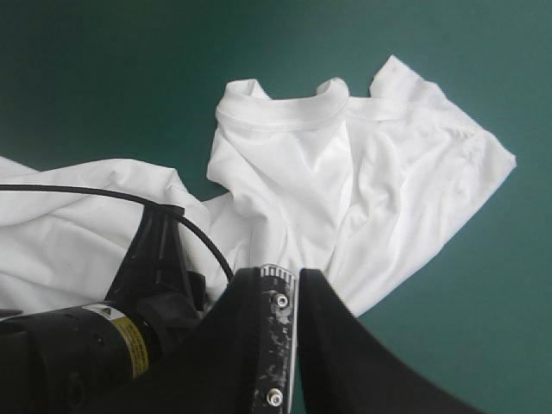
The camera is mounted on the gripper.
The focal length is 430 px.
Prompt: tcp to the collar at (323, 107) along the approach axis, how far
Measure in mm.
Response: ~269 millimeters

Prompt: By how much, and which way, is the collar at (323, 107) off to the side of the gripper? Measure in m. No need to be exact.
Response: right by 0.04 meters

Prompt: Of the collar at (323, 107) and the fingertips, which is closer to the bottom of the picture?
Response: the fingertips

